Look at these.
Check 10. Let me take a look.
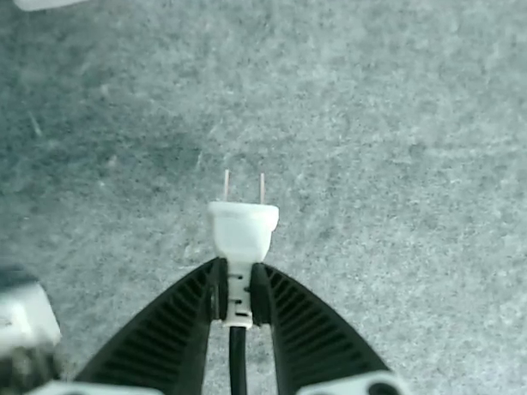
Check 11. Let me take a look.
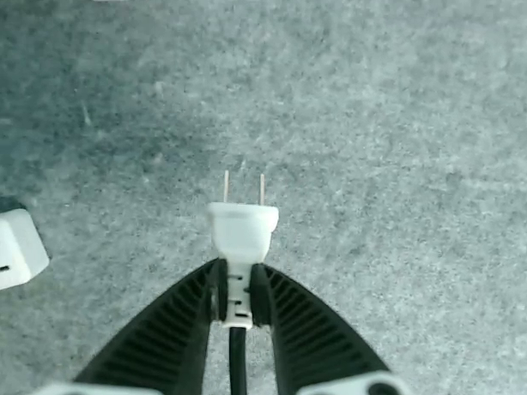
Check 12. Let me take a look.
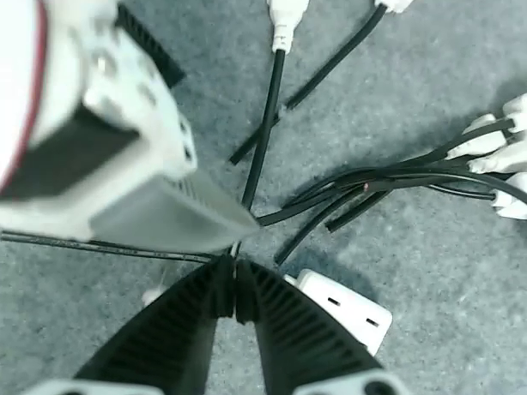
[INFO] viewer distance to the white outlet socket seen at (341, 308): 189 mm
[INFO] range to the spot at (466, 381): 210 mm
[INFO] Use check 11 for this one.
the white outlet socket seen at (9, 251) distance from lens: 160 mm
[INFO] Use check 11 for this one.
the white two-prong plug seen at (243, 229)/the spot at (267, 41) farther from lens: the spot at (267, 41)
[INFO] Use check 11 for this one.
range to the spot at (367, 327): 197 mm
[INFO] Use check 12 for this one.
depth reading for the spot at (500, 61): 245 mm
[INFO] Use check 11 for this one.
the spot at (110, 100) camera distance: 172 mm
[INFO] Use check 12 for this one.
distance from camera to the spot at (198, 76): 215 mm
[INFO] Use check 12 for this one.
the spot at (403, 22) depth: 239 mm
